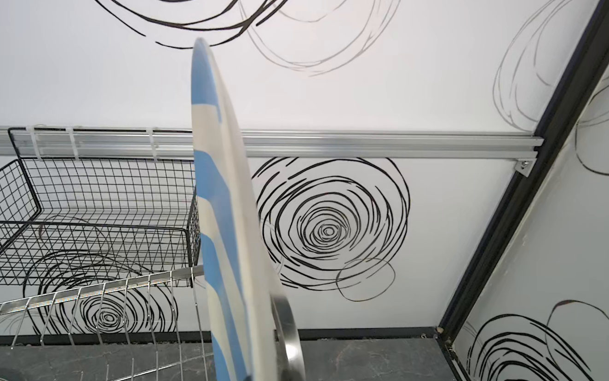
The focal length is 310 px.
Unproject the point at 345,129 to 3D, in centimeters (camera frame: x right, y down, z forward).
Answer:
(5.8, -8.5, 48.8)

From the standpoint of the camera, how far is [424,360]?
25.54 inches

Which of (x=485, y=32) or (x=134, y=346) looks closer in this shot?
(x=485, y=32)

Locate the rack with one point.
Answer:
(106, 315)

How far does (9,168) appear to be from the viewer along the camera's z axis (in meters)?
0.39

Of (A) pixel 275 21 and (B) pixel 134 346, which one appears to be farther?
(B) pixel 134 346

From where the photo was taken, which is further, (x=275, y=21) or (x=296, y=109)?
(x=296, y=109)

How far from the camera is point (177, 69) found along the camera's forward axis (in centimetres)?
41.3

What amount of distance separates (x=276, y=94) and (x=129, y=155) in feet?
0.75

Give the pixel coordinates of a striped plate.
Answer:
(220, 225)

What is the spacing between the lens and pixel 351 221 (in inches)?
22.92

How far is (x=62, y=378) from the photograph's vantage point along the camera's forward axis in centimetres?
51.2

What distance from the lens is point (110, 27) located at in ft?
1.24

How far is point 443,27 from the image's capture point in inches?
17.41

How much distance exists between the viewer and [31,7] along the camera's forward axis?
1.169 ft

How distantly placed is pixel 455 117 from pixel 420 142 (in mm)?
68

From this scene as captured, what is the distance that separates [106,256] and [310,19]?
20.64 inches

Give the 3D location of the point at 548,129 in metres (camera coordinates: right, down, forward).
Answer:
(0.360, -0.084, 0.512)

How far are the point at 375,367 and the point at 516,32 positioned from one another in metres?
0.57
